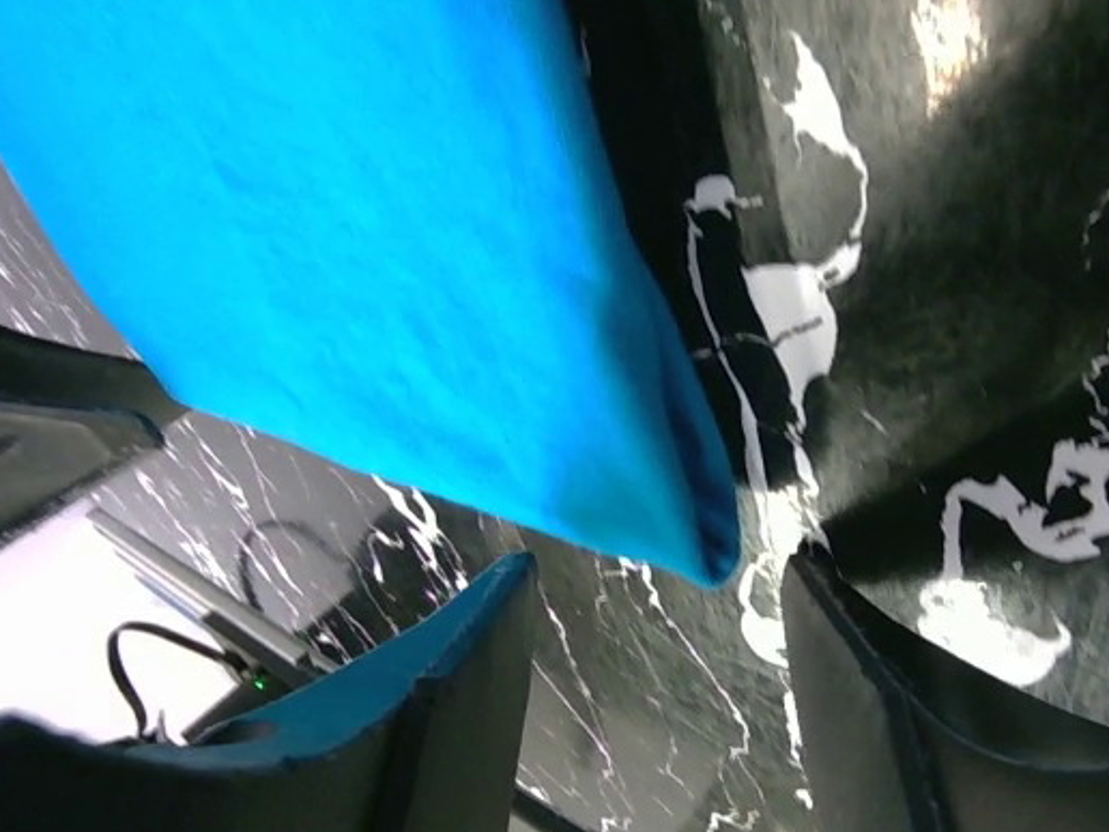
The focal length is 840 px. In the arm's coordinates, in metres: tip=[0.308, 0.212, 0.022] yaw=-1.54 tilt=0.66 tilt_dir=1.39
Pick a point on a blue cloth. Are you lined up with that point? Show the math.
Blue cloth: pixel (308, 155)
Spot straight below the gripper: (708, 519)
Gap right in the image ≈ -0.069 m
Gap up in the image ≈ 0.059 m
Image right, in the arm's axes = (cos(yaw), sin(yaw)) = (cos(-1.54), sin(-1.54)) = (0.031, -1.000)
Image up, in the arm's axes = (-sin(yaw), cos(yaw)) = (1.000, 0.031)
Move = gap right × image right + gap up × image up = -0.069 × (0.031, -1.000) + 0.059 × (1.000, 0.031) = (0.057, 0.071) m
Target = tip + move = (0.308, 0.212) + (0.057, 0.071) = (0.365, 0.283) m
Distance to move = √(0.057² + 0.071²) = 0.091 m
Lined up (within 0.02 m)? 0.091 ≥ 0.02, so no
